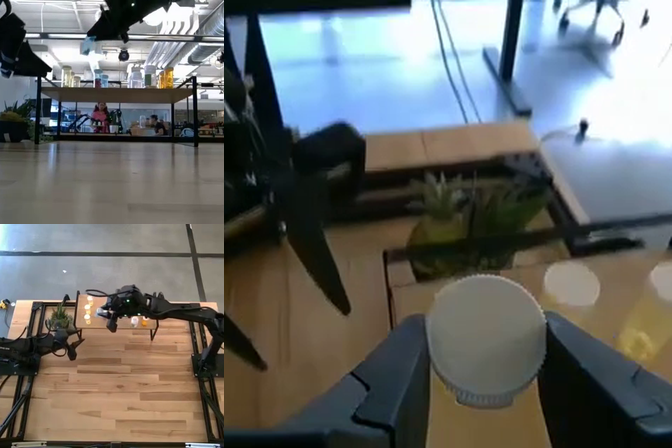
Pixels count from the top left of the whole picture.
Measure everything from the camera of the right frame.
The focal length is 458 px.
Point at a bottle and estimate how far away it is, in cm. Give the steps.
Position in the image: (485, 340)
Edges: (485, 274), (485, 407)
Apparent size = 407 - 274 = 133 px
Actual size: about 2.8 cm
Distance from the camera = focal length * actual size / apparent size = 458 * 2.8 / 133 = 9.6 cm
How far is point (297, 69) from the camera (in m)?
2.63
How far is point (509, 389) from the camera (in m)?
0.09
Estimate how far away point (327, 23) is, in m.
3.09
